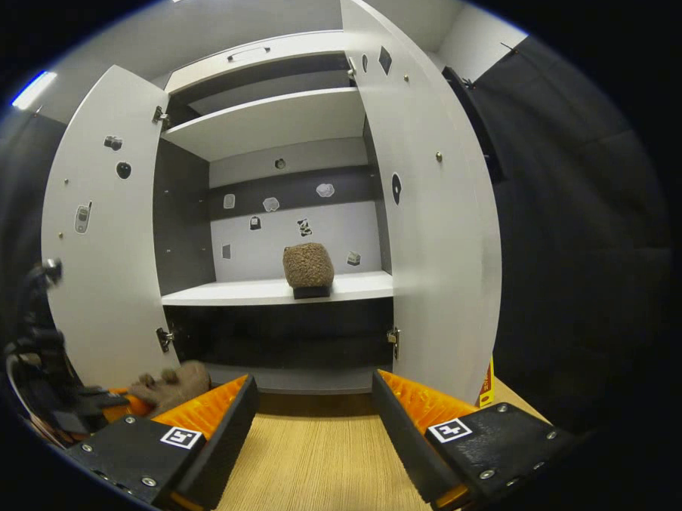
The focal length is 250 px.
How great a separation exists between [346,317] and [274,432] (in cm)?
39.0

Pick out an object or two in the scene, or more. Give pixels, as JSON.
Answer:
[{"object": "yellow box", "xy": [487, 384]}]

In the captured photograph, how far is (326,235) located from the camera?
2.163 feet

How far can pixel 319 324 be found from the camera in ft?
2.088

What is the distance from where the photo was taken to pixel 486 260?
11.9 centimetres

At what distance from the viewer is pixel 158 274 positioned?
1.363 feet

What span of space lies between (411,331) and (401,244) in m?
0.126

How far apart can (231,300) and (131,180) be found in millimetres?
347

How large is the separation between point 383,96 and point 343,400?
2.262ft

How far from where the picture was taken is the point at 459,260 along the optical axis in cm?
15.0

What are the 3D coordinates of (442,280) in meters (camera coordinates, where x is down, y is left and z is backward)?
(0.022, -0.083, -0.182)

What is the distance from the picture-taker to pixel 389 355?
0.498 meters

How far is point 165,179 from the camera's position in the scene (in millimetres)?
436

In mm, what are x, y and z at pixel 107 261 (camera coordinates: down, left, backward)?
(7, 396, -265)

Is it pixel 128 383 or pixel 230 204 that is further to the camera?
pixel 230 204

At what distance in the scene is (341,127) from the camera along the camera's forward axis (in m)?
0.566

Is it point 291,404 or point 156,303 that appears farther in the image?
point 291,404

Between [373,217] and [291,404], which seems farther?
[373,217]
